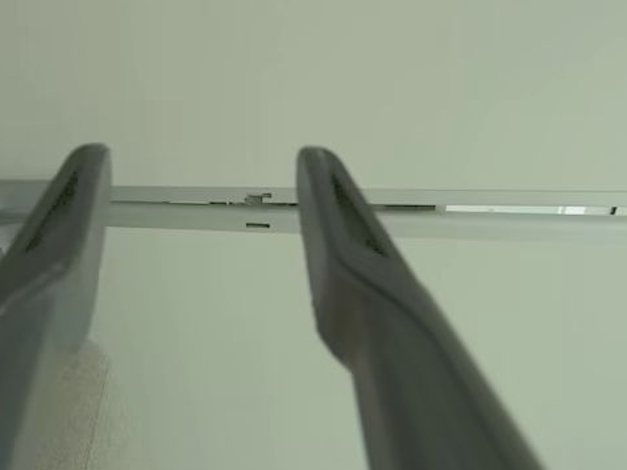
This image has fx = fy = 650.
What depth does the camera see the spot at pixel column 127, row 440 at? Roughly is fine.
~72 centimeters
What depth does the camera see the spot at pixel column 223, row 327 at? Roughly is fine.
~110 centimeters
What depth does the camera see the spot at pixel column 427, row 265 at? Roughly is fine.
~101 centimeters
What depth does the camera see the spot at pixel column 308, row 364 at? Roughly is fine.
~116 centimeters
